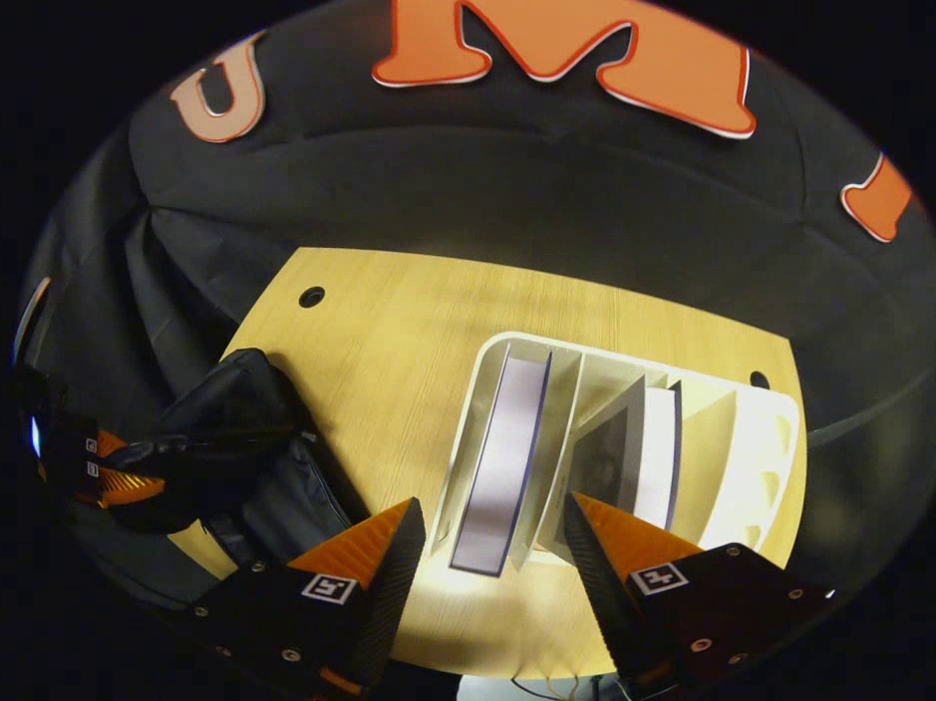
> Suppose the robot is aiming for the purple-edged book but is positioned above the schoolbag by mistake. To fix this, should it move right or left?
right
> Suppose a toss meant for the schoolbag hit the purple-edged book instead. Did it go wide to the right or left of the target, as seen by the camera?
right
